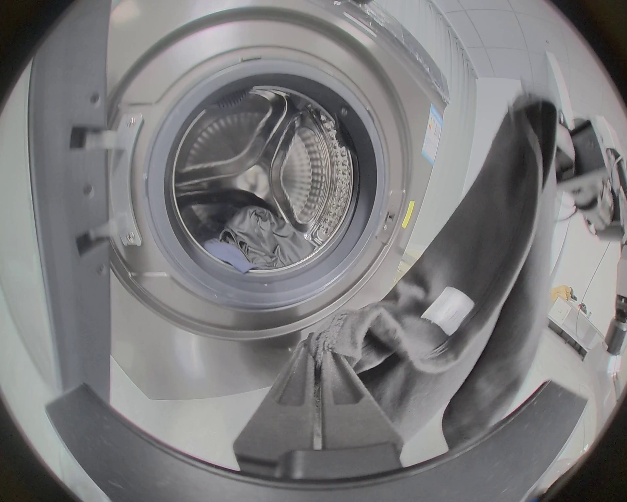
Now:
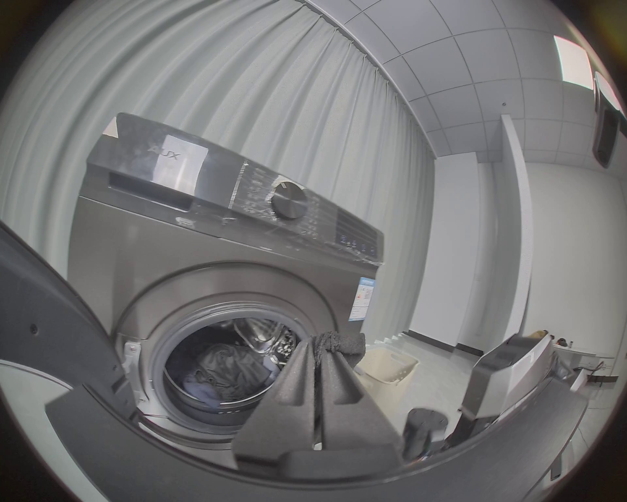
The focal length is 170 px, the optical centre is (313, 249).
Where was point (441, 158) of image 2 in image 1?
[482, 79]
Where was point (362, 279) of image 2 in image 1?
[432, 109]
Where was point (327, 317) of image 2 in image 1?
[400, 132]
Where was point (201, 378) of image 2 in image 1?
[229, 241]
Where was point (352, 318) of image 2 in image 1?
[424, 151]
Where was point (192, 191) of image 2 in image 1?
out of view
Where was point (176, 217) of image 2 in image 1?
out of view
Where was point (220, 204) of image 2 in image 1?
out of view
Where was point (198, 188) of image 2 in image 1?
out of view
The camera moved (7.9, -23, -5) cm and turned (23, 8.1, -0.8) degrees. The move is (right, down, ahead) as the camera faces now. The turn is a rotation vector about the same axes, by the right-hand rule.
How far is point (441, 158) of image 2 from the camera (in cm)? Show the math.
Match in image 1: (482, 79)
Lens distortion: too large to triangulate
Estimated depth ~ 233.5 cm
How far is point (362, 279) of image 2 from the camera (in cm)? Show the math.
Match in image 1: (432, 109)
Lens distortion: too large to triangulate
Estimated depth ~ 39.8 cm
